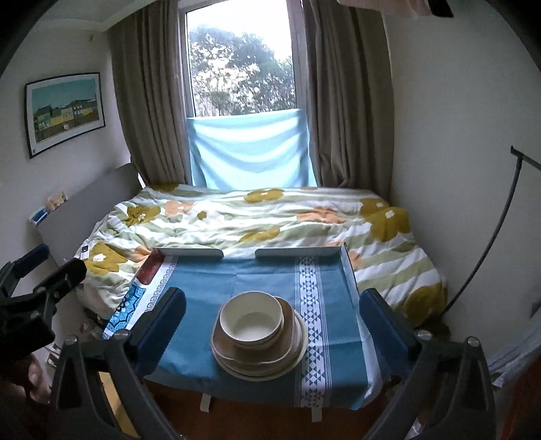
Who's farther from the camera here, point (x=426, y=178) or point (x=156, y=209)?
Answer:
point (x=156, y=209)
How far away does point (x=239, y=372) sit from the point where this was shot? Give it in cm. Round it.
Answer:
30 cm
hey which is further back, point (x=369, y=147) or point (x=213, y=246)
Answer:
point (x=369, y=147)
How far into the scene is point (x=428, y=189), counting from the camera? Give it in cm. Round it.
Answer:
91 cm
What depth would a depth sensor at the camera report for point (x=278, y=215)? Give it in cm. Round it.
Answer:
121 cm
